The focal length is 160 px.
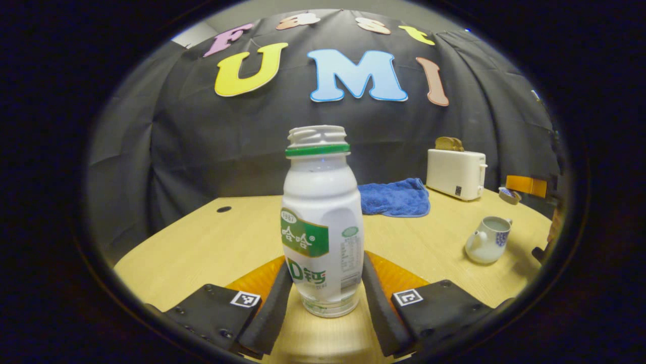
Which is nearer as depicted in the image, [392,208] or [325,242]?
[325,242]

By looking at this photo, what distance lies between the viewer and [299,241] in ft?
0.287

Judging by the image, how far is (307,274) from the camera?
9.3 cm

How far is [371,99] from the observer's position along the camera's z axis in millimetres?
492

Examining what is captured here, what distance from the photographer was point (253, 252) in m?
0.265

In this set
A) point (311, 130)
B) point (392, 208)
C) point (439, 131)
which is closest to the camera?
point (311, 130)

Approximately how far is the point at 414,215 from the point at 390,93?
19.31 inches

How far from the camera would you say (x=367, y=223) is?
348mm

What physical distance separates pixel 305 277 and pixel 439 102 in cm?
79.8

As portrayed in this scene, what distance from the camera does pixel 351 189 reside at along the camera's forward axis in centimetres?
9.0

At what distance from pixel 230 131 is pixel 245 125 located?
7.1 centimetres

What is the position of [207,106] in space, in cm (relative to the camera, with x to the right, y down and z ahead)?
(-51.0, -39.0, 49.1)

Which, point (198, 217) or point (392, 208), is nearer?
point (392, 208)

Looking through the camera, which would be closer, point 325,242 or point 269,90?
point 325,242

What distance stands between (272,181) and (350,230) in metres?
0.553

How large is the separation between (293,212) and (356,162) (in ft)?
1.653

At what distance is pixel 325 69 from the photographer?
0.457 metres

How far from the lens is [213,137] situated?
534 millimetres

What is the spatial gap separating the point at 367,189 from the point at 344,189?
0.408 meters

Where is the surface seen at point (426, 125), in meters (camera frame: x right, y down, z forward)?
(0.409, -0.269, 0.508)

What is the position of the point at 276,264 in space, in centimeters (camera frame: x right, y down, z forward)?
(-3.9, 7.6, 11.7)

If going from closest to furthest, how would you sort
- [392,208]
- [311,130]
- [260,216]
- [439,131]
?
[311,130], [392,208], [260,216], [439,131]

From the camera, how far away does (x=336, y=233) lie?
0.278 ft
